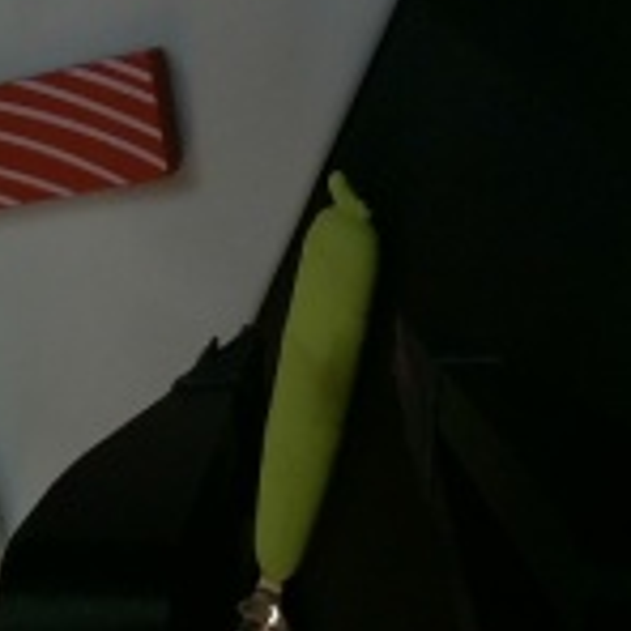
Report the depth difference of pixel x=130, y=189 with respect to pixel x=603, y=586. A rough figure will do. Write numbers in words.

Eleven centimetres

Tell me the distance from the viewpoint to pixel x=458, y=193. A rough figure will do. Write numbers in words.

Seventeen centimetres

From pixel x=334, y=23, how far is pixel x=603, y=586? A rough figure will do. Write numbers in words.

Twelve centimetres

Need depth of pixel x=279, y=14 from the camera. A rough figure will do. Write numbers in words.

Sixteen centimetres

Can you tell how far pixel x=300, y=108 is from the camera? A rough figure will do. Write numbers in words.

Seventeen centimetres

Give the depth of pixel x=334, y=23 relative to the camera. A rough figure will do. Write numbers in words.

Sixteen centimetres

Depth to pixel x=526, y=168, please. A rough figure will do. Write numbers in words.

Seventeen centimetres

